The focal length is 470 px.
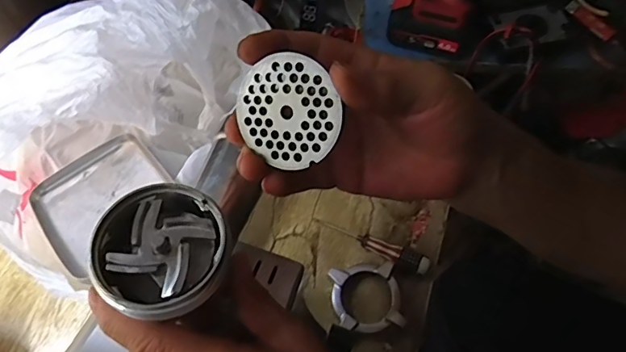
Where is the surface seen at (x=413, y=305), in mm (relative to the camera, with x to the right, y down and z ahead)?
(117, 150, 551)

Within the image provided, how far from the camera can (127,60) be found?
20.18 inches

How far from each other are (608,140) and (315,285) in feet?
2.867

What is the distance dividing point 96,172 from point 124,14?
0.701 feet

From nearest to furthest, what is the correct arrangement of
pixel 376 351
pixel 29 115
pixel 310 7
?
pixel 29 115
pixel 376 351
pixel 310 7

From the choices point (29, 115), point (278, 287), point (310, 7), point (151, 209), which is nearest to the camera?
point (151, 209)

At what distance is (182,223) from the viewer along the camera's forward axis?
0.245 metres

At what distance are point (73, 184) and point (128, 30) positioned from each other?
22.8 cm

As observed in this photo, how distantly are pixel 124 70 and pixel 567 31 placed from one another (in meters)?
0.624

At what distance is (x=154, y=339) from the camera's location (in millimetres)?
231

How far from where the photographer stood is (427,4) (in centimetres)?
67.2

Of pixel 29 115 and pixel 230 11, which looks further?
pixel 230 11

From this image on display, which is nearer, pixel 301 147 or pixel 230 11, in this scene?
pixel 301 147

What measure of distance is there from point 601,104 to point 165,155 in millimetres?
909

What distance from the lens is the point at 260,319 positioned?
0.900 feet

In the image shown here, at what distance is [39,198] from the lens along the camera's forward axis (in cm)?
59.0

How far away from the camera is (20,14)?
73.5 cm

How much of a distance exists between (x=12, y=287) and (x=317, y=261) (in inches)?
14.43

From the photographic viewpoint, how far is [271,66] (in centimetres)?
24.9

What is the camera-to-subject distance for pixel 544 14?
2.383ft

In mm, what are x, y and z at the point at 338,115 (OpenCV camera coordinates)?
(13, -30, 240)

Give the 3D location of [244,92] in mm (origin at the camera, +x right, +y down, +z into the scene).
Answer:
(-37, -45, 258)

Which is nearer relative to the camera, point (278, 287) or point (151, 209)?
point (151, 209)
